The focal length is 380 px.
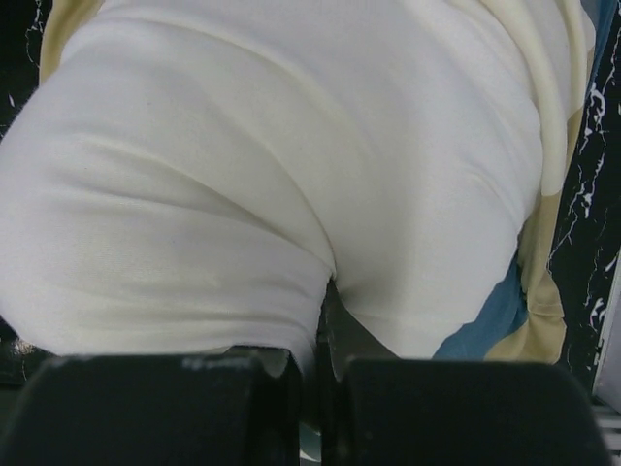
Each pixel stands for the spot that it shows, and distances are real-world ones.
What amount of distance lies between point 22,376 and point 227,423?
0.497 meters

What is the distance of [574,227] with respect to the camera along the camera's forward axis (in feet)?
1.367

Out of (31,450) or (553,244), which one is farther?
(553,244)

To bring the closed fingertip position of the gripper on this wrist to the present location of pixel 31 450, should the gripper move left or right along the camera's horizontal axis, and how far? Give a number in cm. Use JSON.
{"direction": "left", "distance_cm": 2.0}

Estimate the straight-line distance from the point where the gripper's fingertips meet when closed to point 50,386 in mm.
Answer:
119

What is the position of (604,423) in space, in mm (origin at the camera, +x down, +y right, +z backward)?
(229, 355, -462)

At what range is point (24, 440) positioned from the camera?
30 millimetres

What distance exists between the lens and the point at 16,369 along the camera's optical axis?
1.309ft

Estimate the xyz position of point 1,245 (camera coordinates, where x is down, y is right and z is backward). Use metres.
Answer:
(0.002, -0.091, -0.109)

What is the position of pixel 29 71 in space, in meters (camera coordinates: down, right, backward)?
(-0.156, -0.268, -0.353)

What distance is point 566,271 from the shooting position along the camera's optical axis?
0.425 metres

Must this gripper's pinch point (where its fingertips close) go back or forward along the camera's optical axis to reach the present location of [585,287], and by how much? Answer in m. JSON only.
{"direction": "forward", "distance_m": 0.281}

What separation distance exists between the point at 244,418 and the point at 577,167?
0.480 m

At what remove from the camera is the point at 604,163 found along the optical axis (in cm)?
40.7

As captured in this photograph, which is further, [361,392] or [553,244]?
[553,244]

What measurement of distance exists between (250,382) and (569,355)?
1.727 ft

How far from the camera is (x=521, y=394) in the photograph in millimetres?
32

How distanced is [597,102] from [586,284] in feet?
0.655

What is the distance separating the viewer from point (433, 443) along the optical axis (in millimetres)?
29

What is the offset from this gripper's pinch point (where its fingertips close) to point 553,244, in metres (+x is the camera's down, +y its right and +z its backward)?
(-0.012, 0.267, -0.269)

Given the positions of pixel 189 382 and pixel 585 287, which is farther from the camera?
pixel 585 287

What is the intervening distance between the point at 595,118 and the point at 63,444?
0.505 m

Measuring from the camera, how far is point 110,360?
0.112ft

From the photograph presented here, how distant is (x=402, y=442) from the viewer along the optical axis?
0.029 m
